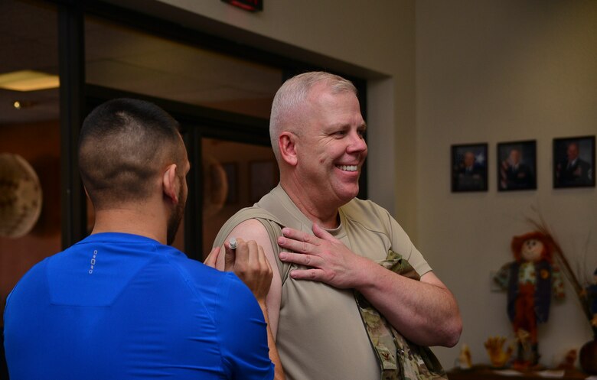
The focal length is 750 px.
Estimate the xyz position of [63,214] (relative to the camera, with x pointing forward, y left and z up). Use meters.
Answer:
(3.14, 0.98, -0.10)

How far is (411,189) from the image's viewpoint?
524cm

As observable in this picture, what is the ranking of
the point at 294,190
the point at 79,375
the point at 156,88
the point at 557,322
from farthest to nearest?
the point at 557,322
the point at 156,88
the point at 294,190
the point at 79,375

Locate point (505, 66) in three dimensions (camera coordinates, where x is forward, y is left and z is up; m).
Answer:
(5.00, -1.37, 0.82)

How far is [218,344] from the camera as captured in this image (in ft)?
3.62

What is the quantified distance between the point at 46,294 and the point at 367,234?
0.81 m

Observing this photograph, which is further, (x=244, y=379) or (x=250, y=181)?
(x=250, y=181)

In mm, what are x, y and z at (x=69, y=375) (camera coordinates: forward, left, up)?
(1079, 328, -266)

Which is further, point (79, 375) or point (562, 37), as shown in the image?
point (562, 37)

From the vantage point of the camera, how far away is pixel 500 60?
5.02 meters

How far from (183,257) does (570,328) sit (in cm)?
406

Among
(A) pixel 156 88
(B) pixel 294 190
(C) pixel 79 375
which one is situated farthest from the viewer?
(A) pixel 156 88

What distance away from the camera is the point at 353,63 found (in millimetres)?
4559

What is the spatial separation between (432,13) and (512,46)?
0.63 metres

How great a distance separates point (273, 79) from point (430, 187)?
1.52 metres

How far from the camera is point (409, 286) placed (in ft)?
5.16

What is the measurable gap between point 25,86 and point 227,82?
126cm

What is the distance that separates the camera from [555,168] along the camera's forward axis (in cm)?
480

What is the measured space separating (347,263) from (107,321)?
57 centimetres

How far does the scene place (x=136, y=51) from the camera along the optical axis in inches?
139

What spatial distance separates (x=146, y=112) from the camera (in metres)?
1.22

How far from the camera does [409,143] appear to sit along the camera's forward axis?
5.21 metres
